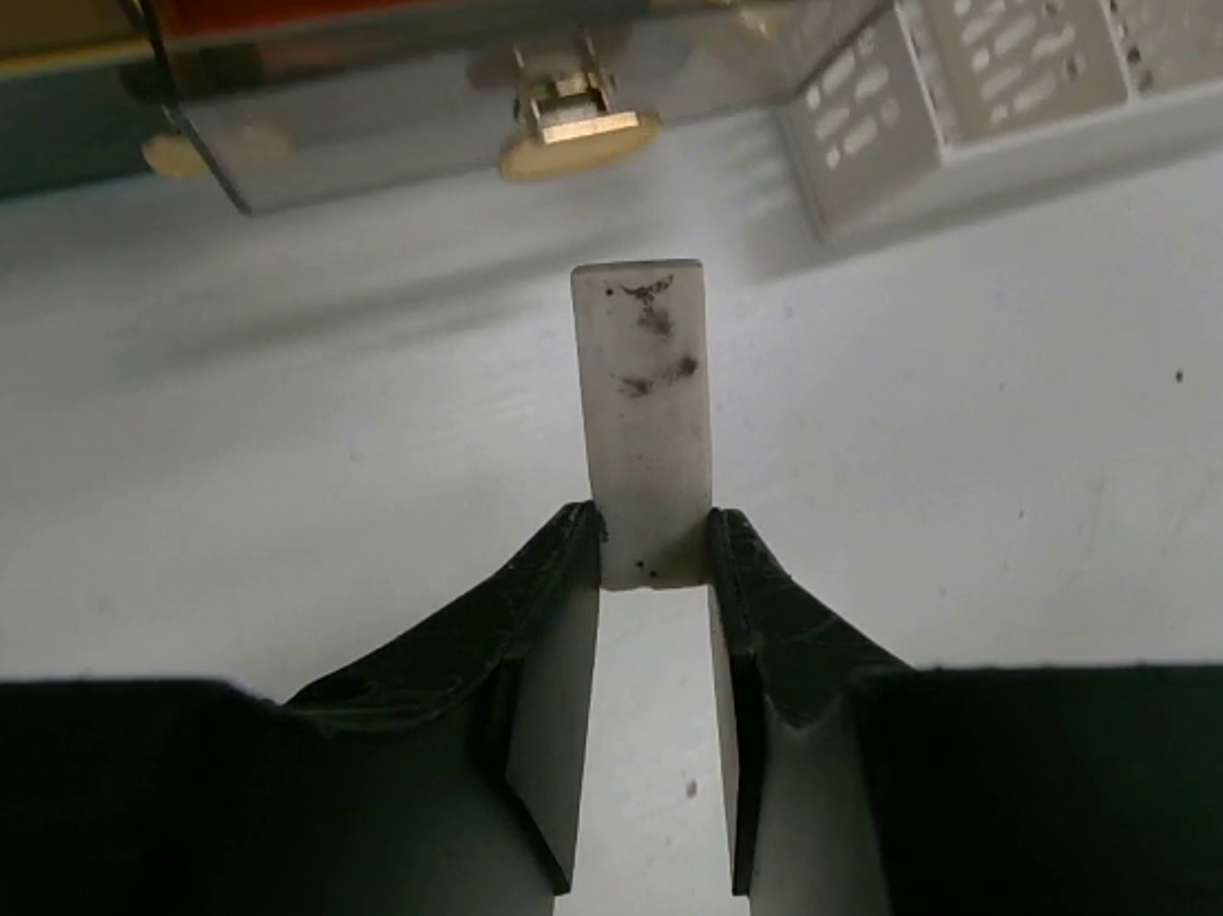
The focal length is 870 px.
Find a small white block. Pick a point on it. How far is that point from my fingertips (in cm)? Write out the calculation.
Where the fingertips would meet: at (649, 525), depth ≈ 14.9 cm
Small white block: at (640, 313), depth ≈ 13.3 cm
Forward = object depth - fingertip depth = 13.3 - 14.9 = -1.6 cm
Right of the fingertips ≈ -0.1 cm
Down from the fingertips ≈ -3.4 cm
Straight-line distance = √(forward² + right² + down²) = √((-1.6)² + (-0.1)² + (-3.4)²) = 3.8 cm
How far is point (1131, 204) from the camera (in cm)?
40.2
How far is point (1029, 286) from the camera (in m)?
0.382
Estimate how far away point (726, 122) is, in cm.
34.6
